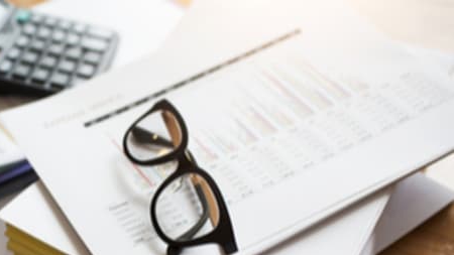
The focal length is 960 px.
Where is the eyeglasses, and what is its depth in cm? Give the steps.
Position in the image: (184, 187)
Opposite edges: (147, 111), (226, 254)
Apparent size = √((226 - 147)² + (254 - 111)²) = 163 px
Actual size ≈ 13.6 cm
Depth = focal length · actual size / apparent size = 960 · 13.6 / 163 = 80.1 cm
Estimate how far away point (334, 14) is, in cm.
96.3
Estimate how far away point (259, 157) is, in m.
0.83
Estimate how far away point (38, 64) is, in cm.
98.8
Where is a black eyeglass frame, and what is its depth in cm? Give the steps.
Position in the image: (182, 169)
Opposite edges: (149, 109), (226, 254)
Apparent size = √((226 - 149)² + (254 - 109)²) = 164 px
Actual size ≈ 12.9 cm
Depth = focal length · actual size / apparent size = 960 · 12.9 / 164 = 75.5 cm
